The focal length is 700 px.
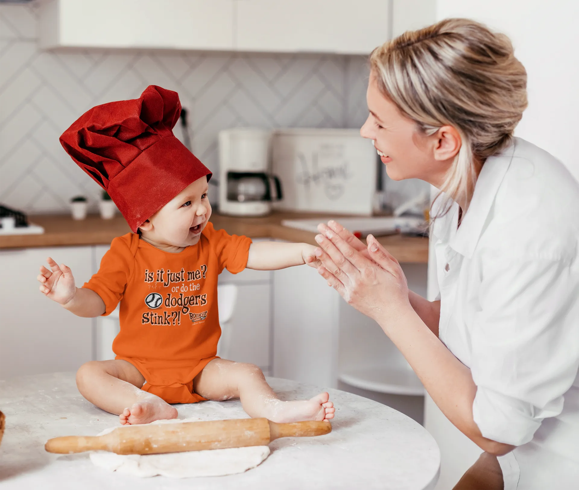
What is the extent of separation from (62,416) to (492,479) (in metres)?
0.76

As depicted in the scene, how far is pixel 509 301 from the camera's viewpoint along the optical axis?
1037 millimetres

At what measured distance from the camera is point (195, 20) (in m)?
2.51

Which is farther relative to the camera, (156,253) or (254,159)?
(254,159)

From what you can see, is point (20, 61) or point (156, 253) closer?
point (156, 253)

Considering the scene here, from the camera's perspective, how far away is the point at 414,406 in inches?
98.2

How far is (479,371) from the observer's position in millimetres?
1062

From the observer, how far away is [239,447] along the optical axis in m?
1.01

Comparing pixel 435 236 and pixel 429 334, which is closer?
pixel 429 334

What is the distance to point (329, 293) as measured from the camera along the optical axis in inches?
91.4

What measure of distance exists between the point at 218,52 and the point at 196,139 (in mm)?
380

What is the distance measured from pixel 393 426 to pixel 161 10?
1.84 meters

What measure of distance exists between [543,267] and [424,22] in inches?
71.7

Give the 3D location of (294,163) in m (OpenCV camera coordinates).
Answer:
(0.02, -0.34, 2.92)

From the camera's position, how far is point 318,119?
3.22 m

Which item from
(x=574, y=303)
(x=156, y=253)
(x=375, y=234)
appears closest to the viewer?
(x=574, y=303)

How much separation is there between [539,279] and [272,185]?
1891 mm

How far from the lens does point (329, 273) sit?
1.20 m

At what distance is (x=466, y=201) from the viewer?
123 cm

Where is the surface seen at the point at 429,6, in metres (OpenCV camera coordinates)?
(0.53, -0.91, 2.65)

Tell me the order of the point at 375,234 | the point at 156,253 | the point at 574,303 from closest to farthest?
the point at 574,303 < the point at 156,253 < the point at 375,234

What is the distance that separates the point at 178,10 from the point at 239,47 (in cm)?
26

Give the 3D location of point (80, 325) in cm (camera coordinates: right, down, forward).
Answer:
(-70, 27, 234)
